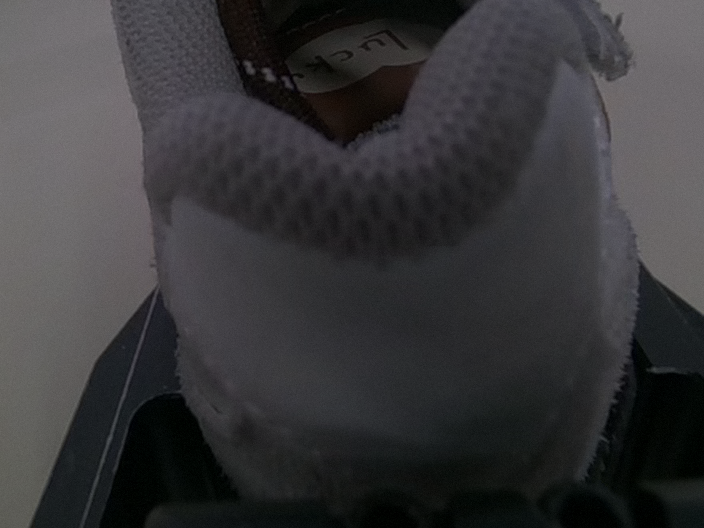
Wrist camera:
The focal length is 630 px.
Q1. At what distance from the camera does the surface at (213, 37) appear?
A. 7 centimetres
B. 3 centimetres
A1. A

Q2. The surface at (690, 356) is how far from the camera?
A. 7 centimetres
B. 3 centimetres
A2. A

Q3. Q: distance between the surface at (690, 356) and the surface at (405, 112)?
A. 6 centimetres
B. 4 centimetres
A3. B

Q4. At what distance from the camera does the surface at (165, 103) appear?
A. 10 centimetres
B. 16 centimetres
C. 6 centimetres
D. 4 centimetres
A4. C

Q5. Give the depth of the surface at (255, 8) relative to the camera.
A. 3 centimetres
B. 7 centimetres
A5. B

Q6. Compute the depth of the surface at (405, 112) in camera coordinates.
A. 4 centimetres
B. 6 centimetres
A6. B

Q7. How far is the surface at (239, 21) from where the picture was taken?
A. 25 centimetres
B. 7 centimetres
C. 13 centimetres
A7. B

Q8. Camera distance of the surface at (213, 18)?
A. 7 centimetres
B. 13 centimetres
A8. A

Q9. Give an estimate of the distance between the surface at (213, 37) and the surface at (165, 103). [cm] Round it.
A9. 1 centimetre.

